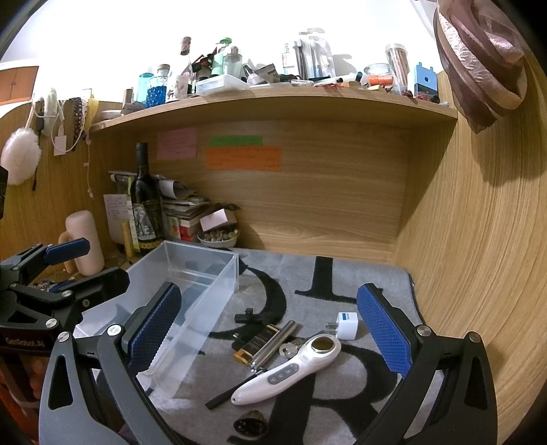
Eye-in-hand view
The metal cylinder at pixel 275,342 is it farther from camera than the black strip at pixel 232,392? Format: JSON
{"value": true}
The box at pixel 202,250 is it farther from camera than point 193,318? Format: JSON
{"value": true}
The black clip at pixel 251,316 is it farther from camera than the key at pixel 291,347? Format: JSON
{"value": true}
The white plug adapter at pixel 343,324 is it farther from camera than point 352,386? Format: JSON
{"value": true}
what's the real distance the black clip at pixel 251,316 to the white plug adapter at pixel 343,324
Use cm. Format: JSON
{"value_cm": 14.0}
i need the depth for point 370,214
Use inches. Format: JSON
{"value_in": 19.1}
